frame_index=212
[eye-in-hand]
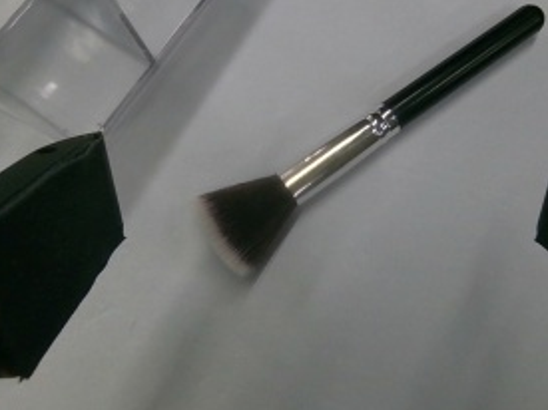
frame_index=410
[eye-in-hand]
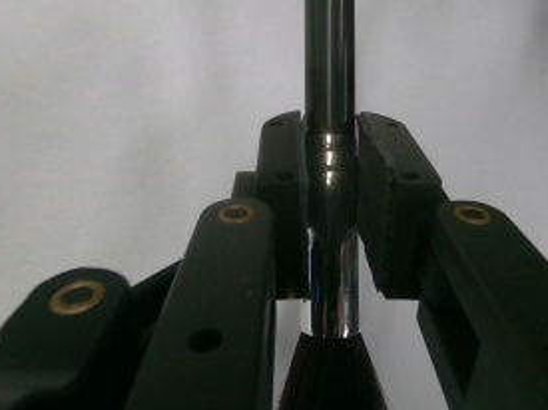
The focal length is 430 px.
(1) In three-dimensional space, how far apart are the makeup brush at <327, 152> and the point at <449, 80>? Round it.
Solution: Approximately 0.12 metres.
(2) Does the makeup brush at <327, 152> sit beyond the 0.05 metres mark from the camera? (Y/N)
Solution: Y.
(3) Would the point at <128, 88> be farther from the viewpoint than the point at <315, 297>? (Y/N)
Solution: Y.
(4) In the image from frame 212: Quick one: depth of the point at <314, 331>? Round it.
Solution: Approximately 0.15 metres.
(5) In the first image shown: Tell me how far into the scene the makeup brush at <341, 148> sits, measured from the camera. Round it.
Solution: Approximately 0.15 metres.
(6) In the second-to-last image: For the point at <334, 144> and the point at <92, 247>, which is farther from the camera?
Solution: The point at <334, 144>.
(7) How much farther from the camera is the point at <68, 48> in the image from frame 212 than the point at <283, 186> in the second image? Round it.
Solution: 0.08 metres.
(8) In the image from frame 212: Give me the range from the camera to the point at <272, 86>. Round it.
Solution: Approximately 0.16 metres.
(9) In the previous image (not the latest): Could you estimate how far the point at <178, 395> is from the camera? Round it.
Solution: Approximately 0.15 metres.
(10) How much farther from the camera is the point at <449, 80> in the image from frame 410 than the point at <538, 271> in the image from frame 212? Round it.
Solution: 0.03 metres.
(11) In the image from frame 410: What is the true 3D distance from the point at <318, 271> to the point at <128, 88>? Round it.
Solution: Approximately 0.11 metres.
